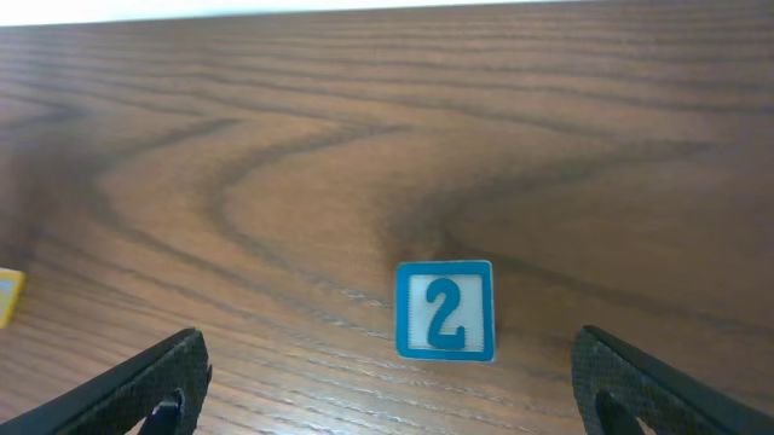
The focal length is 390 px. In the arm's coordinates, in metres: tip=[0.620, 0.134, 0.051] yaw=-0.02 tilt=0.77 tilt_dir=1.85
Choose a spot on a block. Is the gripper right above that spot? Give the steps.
Block: at (444, 296)
Spot straight below the gripper: (405, 355)
Offset right in the picture ≈ 0.012 m
Offset up in the picture ≈ 0.017 m
Picture right, in the arm's axes = (cos(yaw), sin(yaw)) = (cos(-0.02), sin(-0.02)) = (1.000, -0.020)
Picture up, in the arm's axes = (-sin(yaw), cos(yaw)) = (0.020, 1.000)
Move = offset right × picture right + offset up × picture up = 0.012 × (1.000, -0.020) + 0.017 × (0.020, 1.000) = (0.012, 0.017) m
New position = tip + move = (0.620, 0.134) + (0.012, 0.017) = (0.632, 0.151) m
Length of the move = √(0.012² + 0.017²) = 0.021 m
Lined up (within 0.02 m)? 0.021 ≥ 0.02, so no
